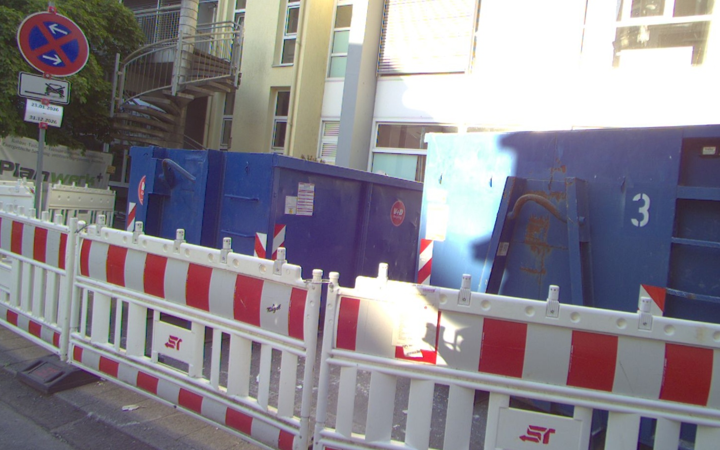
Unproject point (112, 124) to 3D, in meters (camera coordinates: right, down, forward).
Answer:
(-5.02, -1.98, 10.29)

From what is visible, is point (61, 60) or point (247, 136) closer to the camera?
point (61, 60)

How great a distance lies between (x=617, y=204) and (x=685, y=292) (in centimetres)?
65

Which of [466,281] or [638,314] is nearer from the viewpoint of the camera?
[638,314]

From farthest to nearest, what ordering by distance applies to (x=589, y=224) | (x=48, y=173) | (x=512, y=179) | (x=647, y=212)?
(x=48, y=173)
(x=512, y=179)
(x=589, y=224)
(x=647, y=212)

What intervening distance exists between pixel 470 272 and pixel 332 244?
5.11ft

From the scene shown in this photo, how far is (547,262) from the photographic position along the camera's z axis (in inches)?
135

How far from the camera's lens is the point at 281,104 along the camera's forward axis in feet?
48.1

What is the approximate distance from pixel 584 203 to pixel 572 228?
0.72 ft

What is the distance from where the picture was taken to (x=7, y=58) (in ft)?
28.5

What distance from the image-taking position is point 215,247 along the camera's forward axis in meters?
4.65

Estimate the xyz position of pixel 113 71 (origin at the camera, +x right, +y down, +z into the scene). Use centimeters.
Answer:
(-570, -342, 1168)

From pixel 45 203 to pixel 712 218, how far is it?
11676mm

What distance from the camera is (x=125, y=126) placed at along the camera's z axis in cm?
1150

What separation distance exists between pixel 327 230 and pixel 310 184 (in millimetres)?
513

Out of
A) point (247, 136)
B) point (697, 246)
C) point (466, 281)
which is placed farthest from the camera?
point (247, 136)

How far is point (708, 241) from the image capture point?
9.32ft

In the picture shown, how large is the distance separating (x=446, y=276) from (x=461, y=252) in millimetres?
238

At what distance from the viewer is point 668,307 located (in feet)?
9.43

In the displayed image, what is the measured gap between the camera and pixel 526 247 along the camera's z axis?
3.55m

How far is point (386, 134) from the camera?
41.3 ft

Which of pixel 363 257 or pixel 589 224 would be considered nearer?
pixel 589 224

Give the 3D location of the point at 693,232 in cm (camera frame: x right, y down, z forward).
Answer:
(207, 4, 291)
